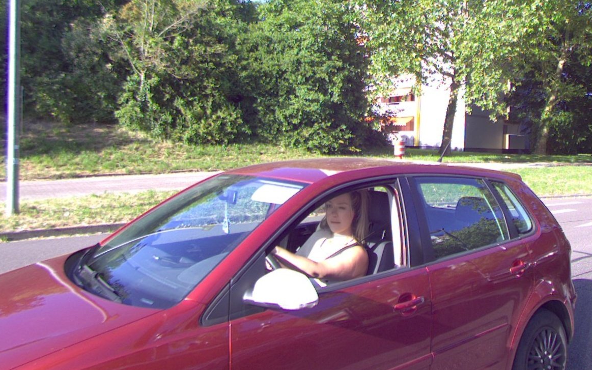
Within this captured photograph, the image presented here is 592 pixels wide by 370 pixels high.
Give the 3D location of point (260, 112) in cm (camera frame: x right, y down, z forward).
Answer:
(-149, -304, 2203)

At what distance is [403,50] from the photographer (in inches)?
834

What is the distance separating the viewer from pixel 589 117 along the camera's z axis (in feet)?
121

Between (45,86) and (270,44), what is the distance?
9144 mm

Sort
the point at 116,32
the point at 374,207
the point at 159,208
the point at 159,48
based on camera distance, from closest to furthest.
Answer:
the point at 159,208, the point at 374,207, the point at 159,48, the point at 116,32

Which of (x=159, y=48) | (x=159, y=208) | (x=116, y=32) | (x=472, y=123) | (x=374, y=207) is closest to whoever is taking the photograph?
(x=159, y=208)

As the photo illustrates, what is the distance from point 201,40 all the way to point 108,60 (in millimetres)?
4043

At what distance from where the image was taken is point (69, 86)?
20082 millimetres

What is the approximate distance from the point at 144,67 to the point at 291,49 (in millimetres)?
6484

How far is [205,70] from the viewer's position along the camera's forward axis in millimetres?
21375

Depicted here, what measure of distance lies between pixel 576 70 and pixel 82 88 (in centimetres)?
3433

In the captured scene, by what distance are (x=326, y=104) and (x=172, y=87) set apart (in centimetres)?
644

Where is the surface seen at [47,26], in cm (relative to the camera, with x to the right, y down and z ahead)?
(-976, -607, 2099)

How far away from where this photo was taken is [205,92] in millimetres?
21497

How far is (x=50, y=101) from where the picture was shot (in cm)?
1861

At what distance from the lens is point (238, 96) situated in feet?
84.8

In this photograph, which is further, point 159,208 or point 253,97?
point 253,97

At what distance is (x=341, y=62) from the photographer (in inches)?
887

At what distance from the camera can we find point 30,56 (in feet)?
65.2

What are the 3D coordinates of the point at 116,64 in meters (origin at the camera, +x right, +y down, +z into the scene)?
(-7.05, -4.63, 20.77)

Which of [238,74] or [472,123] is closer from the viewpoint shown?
[238,74]

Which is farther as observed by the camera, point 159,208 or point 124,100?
point 124,100

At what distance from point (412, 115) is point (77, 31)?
110 ft
